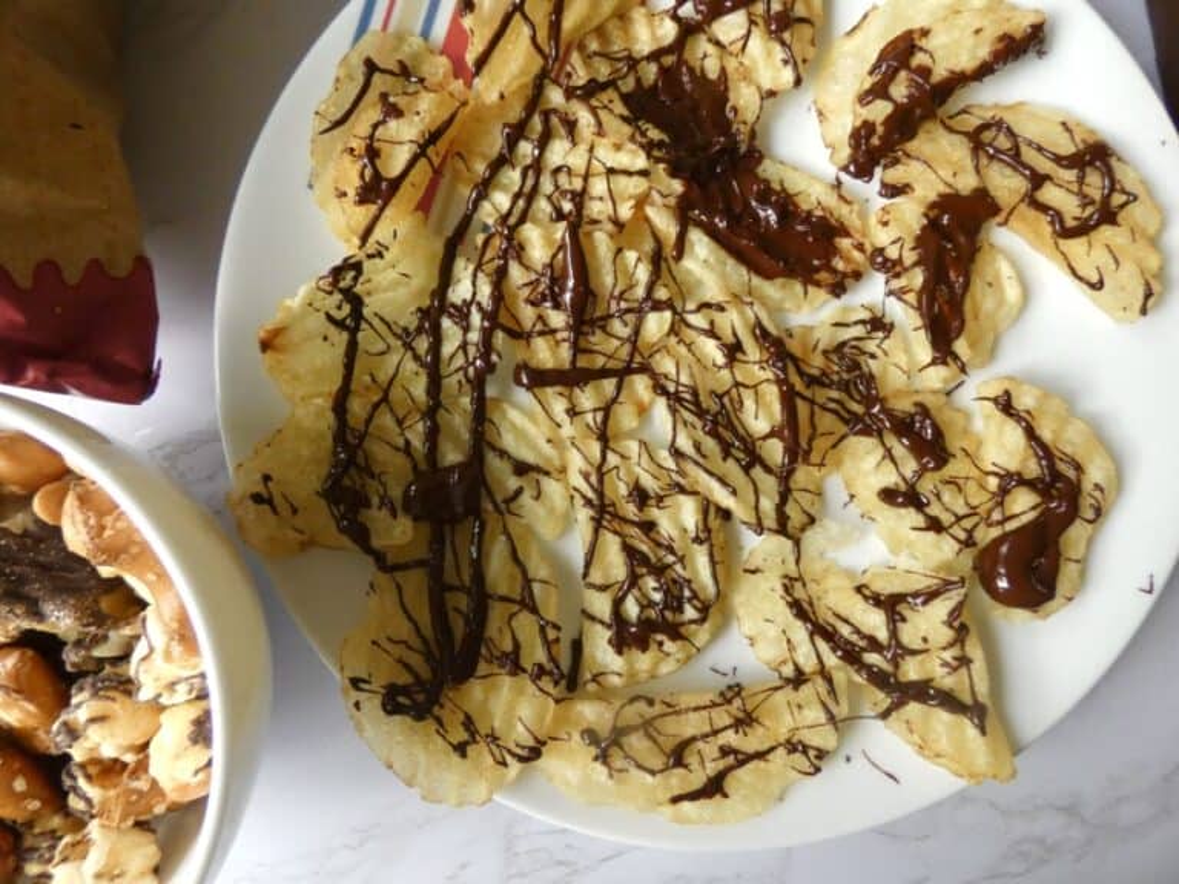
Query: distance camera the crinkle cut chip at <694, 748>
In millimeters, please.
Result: Approximately 449 millimeters.
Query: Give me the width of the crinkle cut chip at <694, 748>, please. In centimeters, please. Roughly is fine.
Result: Approximately 3 centimeters.
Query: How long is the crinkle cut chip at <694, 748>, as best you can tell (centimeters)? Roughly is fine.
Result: Approximately 7 centimeters.
